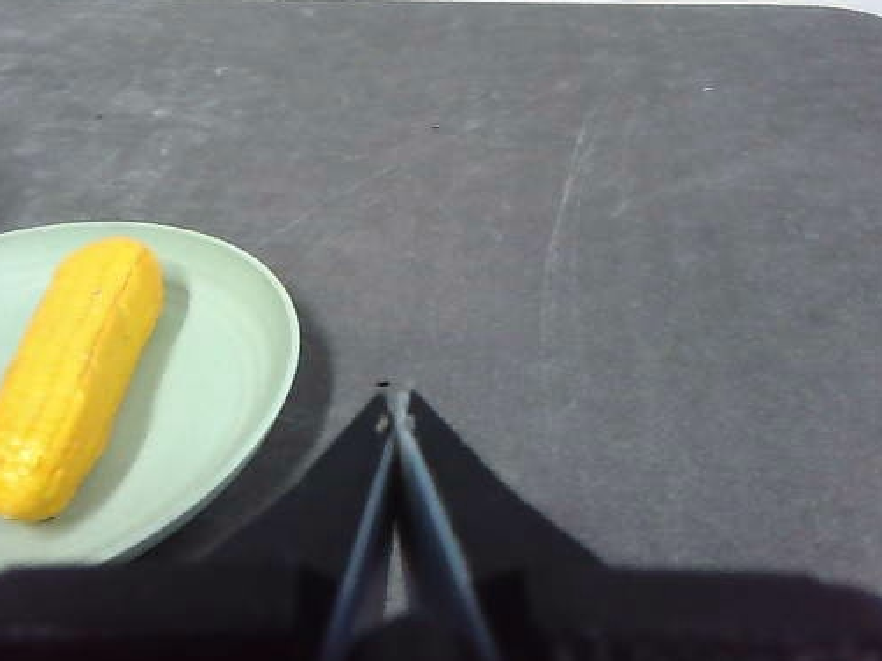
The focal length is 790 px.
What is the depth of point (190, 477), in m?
0.27
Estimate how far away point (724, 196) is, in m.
0.43
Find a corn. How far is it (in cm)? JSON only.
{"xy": [50, 421], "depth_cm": 24.6}
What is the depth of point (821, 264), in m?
0.37
